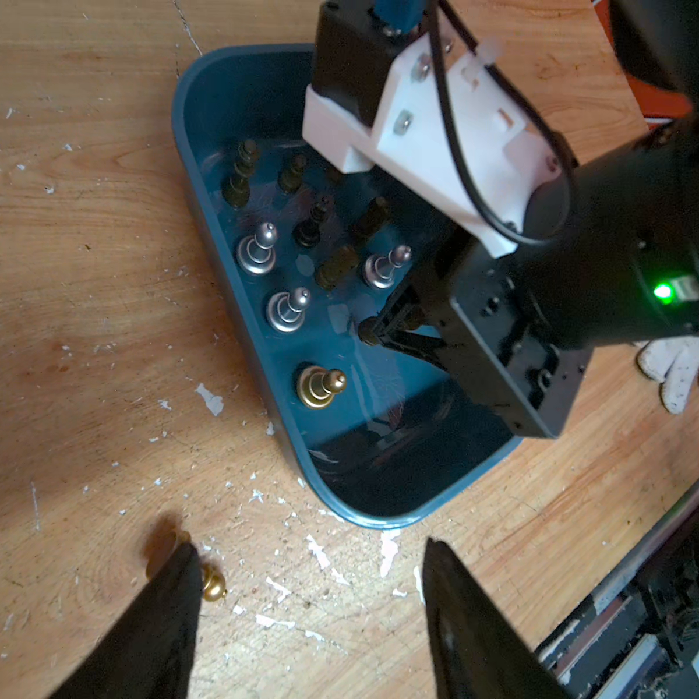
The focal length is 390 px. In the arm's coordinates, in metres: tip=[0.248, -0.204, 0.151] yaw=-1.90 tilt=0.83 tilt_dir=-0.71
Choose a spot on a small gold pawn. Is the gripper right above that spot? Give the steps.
Small gold pawn: pixel (318, 382)
Going straight down, the gripper lands at: (214, 504)
Error right in the image ≈ 0.055 m
Error up in the image ≈ 0.064 m
Image right, in the arm's axes = (cos(yaw), sin(yaw)) = (cos(-1.90), sin(-1.90)) = (-0.323, -0.946)
Image up, in the arm's axes = (-sin(yaw), cos(yaw)) = (0.946, -0.323)
Move = error right × image right + error up × image up = 0.055 × (-0.323, -0.946) + 0.064 × (0.946, -0.323) = (0.043, -0.073) m
Goal = tip + move = (0.248, -0.204) + (0.043, -0.073) = (0.291, -0.277) m
Distance to move = √(0.043² + (-0.073)²) = 0.085 m
Lined up (within 0.02 m)? 0.085 ≥ 0.02, so no
